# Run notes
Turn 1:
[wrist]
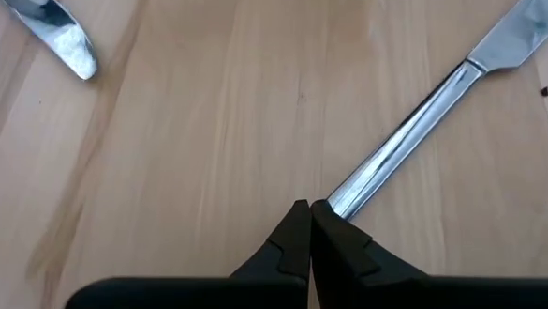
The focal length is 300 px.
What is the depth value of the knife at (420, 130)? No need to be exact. around 12 cm
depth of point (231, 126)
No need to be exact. around 13 cm
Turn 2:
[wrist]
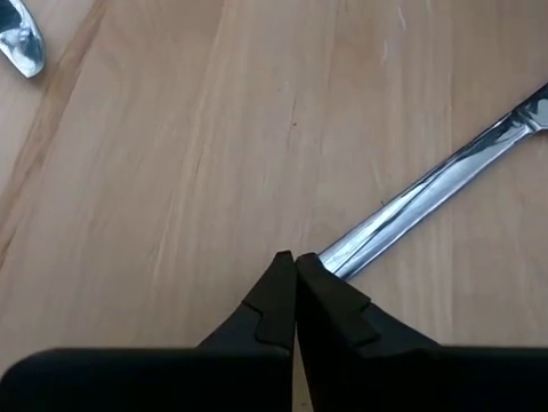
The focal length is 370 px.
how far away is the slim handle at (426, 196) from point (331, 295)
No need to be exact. around 6 cm
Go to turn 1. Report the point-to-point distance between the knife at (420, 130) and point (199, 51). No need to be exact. around 10 cm
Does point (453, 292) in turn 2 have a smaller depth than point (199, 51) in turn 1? yes
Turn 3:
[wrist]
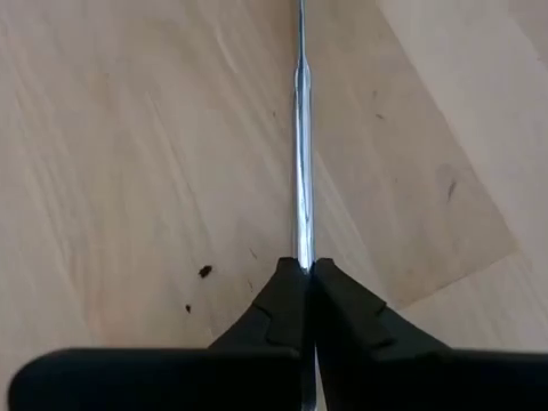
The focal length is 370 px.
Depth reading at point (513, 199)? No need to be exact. around 13 cm
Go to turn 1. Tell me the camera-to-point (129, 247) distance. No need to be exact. around 11 cm
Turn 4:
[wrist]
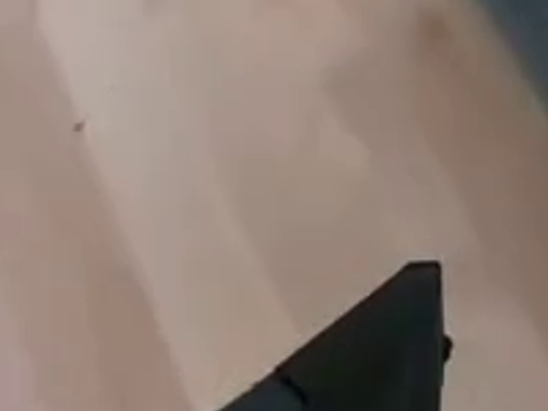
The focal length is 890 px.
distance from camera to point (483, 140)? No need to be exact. around 42 cm
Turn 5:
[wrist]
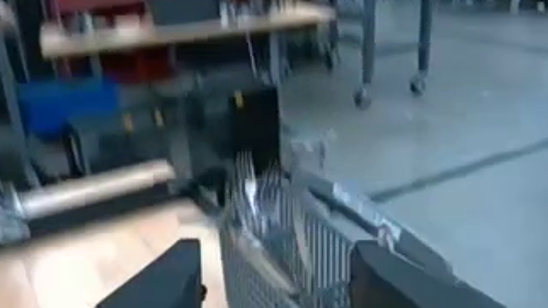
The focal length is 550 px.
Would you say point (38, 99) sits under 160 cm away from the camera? no
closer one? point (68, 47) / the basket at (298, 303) the basket at (298, 303)
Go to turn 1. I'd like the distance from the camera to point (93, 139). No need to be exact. around 13 cm
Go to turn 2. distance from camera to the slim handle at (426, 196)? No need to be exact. around 12 cm
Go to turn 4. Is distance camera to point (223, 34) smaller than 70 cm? yes
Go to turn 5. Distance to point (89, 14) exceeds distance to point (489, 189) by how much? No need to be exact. around 68 cm
